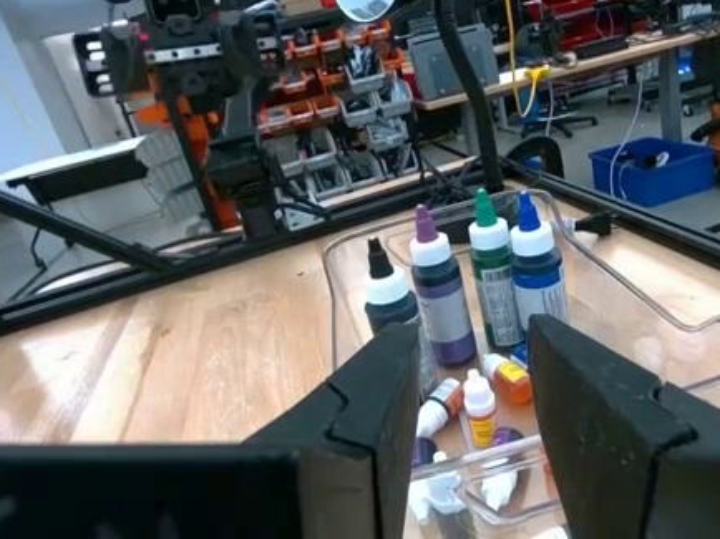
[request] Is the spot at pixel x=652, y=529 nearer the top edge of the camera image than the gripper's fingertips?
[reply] No.
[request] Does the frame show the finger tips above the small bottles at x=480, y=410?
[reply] Yes.
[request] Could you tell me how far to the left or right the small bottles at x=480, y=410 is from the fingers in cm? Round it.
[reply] 2 cm right, more or less.
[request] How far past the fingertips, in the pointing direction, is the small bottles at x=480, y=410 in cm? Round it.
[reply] The small bottles at x=480, y=410: 16 cm.
